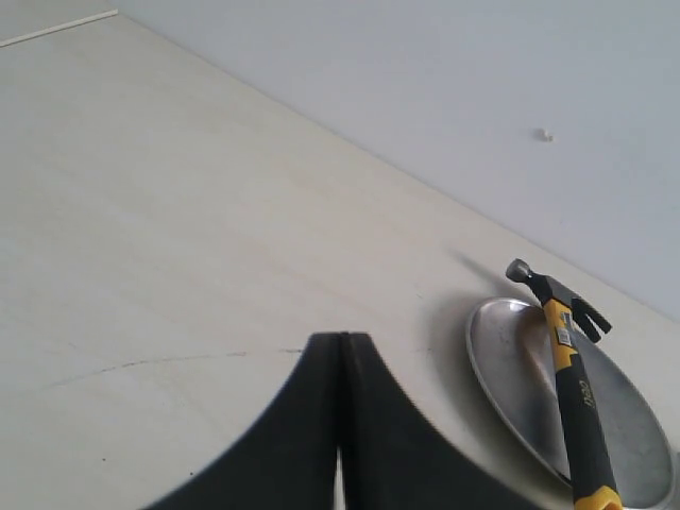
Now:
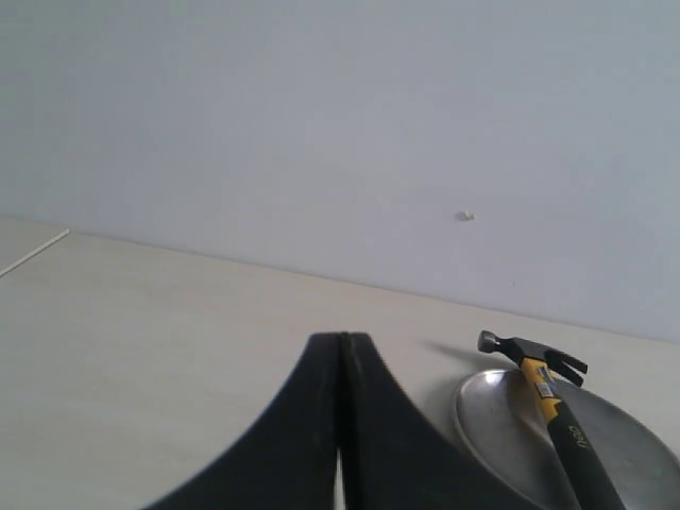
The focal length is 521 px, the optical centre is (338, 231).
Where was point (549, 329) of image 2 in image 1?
[578, 277]
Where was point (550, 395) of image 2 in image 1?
[568, 344]
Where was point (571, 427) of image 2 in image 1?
[581, 382]
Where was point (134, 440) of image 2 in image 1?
[146, 253]
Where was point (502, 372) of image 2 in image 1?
[522, 304]
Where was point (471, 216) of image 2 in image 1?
[549, 137]
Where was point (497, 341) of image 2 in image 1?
[530, 274]
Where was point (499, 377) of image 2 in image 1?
[518, 308]
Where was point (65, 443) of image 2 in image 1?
[76, 233]
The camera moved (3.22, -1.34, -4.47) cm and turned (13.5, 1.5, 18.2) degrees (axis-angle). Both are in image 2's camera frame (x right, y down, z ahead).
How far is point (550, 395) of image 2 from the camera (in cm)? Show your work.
Same point in image 1: (568, 344)
Lens distortion: small
Without the rotation = (568, 344) rotated by (-13.5, -1.5, -18.2) degrees = (611, 395)
Parallax in x = 611 - 550 = 61 px
Pixels from centre = 611 - 338 = 273 px
Depth = (focal length * move right - pixels from centre * move ahead) / parallax = (521 * 3.22 - 273 * (-4.47)) / 61 = (1677.62 - (-1220.31)) / 61 = 2897.93 / 61 = 47.5 cm
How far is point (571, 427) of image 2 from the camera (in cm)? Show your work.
Same point in image 1: (581, 382)
Lens distortion: small
Without the rotation = (581, 382) rotated by (-13.5, -1.5, -18.2) degrees = (641, 430)
Parallax in x = 641 - 571 = 70 px
Pixels from centre = 641 - 338 = 303 px
Depth = (focal length * move right - pixels from centre * move ahead) / parallax = (521 * 3.22 - 303 * (-4.47)) / 70 = (1677.62 - (-1354.41)) / 70 = 3032.03 / 70 = 43.3 cm
